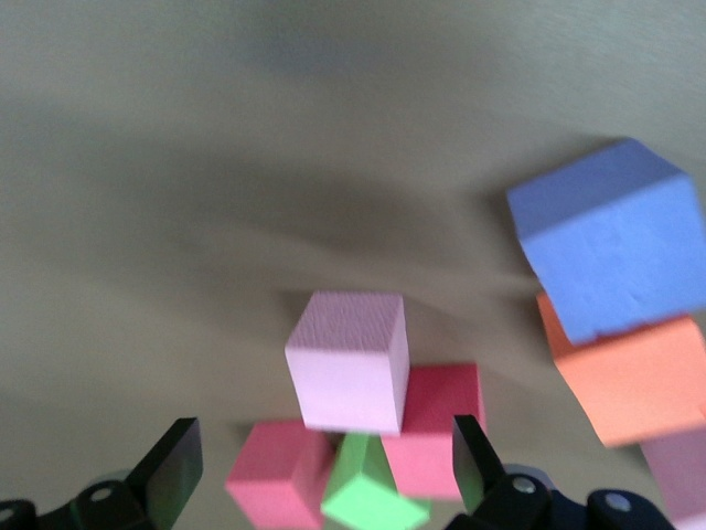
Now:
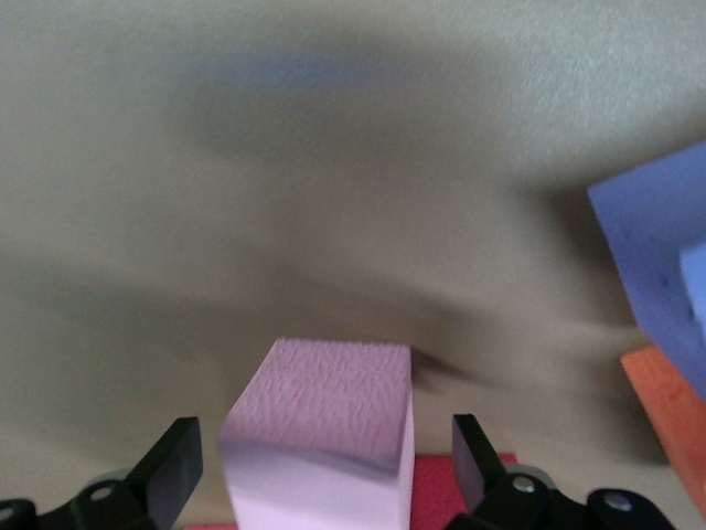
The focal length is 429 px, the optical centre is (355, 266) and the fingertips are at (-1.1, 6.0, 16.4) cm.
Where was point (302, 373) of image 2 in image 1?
[333, 313]
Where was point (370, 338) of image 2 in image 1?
[374, 290]
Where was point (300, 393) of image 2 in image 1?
[332, 324]
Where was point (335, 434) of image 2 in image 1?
[354, 345]
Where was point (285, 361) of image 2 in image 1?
[321, 306]
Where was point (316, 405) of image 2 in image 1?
[342, 331]
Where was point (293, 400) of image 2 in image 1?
[328, 328]
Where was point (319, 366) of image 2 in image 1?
[343, 308]
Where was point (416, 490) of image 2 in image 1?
[410, 384]
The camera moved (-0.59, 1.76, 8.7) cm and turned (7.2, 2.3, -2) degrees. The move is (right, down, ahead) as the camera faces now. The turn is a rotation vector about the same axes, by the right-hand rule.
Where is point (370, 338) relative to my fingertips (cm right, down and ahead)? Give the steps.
In image 1: (374, 290)
Lens distortion: small
Without the rotation = (374, 290) rotated by (-7.2, -2.3, 2) degrees = (355, 345)
Parallax in x = 355 - 370 = -15 px
Pixels from centre = 355 - 355 = 0 px
Depth = (focal length * move right - pixels from centre * move ahead) / parallax = (429 * (-0.59) - 0 * 8.7) / (-15) = (-253.11 - 0) / (-15) = -253.11 / (-15) = 16.9 cm
Right of the camera = (x - centre x) * depth / focal length = (370 - 355) * 16.9 / 429 = 0.6 cm
Down from the camera = (y - centre y) * depth / focal length = (338 - 266) * 16.9 / 429 = 2.8 cm
From the fingertips = (right, down, depth) - fingertips = (0.6, 2.8, 16.9) - (-1.1, 6.0, 16.4) = (1.7, -3.2, 0.5) cm
Is that point where the fingertips would close? no
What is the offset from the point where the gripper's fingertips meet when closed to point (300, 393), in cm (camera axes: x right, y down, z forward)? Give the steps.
In image 1: (332, 324)
Lens distortion: small, but there's too little parallax to triangulate reliably
Depth ≈ 15.1 cm
Right of the camera = (x - centre x) * depth / focal length = (300 - 355) * 15.1 / 429 = -1.9 cm
Down from the camera = (y - centre y) * depth / focal length = (393 - 266) * 15.1 / 429 = 4.5 cm
From the fingertips = (right, down, depth) - fingertips = (-1.9, 4.5, 15.1) - (-1.1, 6.0, 16.4) = (-0.8, -1.5, -1.3) cm
Is that point where the fingertips would close? maybe
